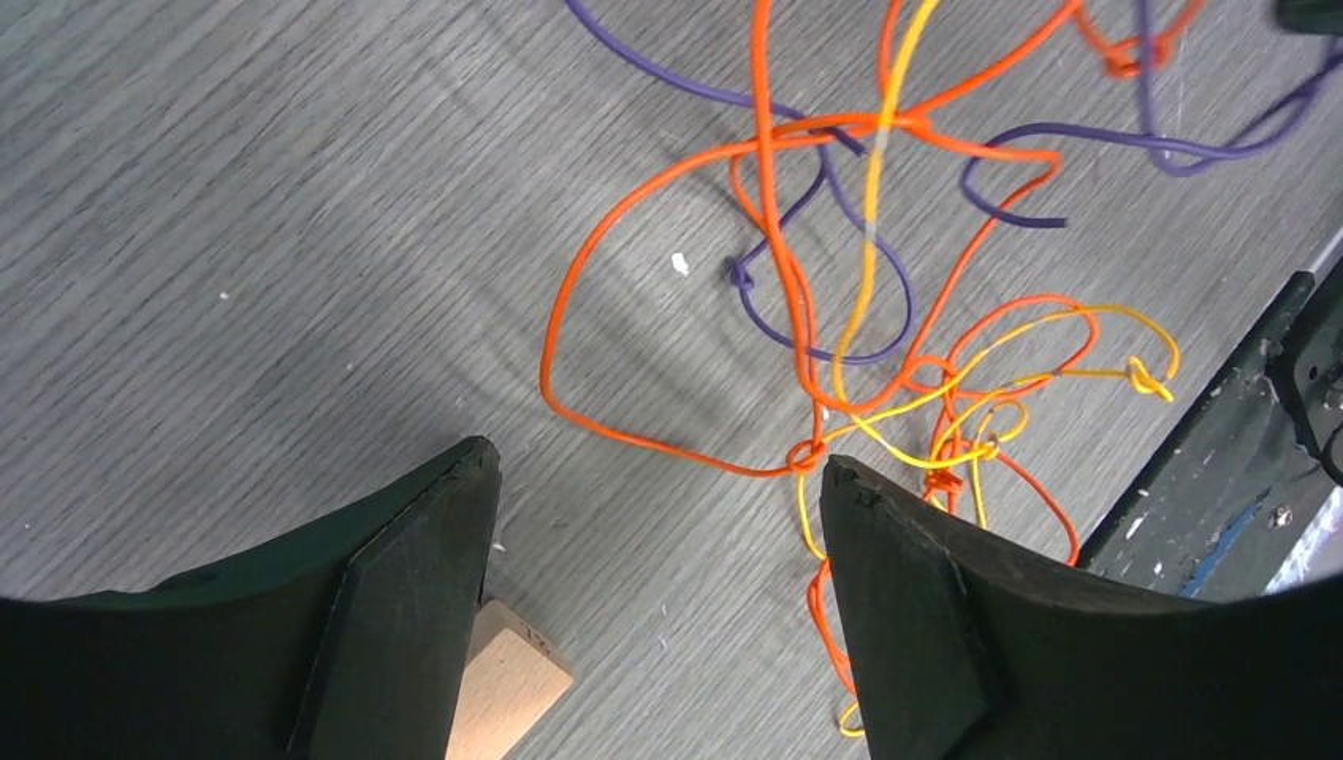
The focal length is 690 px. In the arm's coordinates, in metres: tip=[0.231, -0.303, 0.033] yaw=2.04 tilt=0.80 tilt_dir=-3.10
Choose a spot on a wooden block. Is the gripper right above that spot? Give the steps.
Wooden block: pixel (515, 680)
Spot straight below the gripper: (622, 442)
Error right in the picture ≈ -0.031 m
Error up in the picture ≈ -0.049 m
Picture right, in the arm's axes = (cos(yaw), sin(yaw)) = (cos(2.04), sin(2.04)) = (-0.452, 0.892)
Picture up, in the arm's axes = (-sin(yaw), cos(yaw)) = (-0.892, -0.452)
Move = error right × picture right + error up × picture up = -0.031 × (-0.452, 0.892) + (-0.049) × (-0.892, -0.452) = (0.058, -0.006) m
New position = tip + move = (0.231, -0.303) + (0.058, -0.006) = (0.289, -0.309) m
Length of the move = √(0.058² + (-0.006)²) = 0.058 m
Lined up (within 0.02 m)? 0.058 ≥ 0.02, so no
